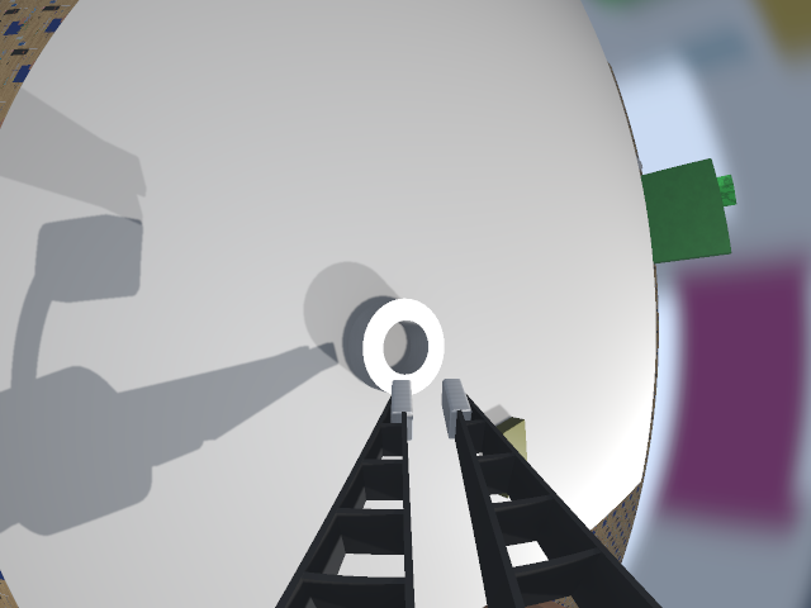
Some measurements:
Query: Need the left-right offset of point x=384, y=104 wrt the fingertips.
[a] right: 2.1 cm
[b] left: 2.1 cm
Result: b
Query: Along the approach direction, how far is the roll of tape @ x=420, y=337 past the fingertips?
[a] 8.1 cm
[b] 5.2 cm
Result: a
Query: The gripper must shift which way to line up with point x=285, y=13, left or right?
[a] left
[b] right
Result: a
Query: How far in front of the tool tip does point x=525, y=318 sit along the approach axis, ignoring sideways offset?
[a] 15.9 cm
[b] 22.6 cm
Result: a
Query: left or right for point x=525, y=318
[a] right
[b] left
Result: a
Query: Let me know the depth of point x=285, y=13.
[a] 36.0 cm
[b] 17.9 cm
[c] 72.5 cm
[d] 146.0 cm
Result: b
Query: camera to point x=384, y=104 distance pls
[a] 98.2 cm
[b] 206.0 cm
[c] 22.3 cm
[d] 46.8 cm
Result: c
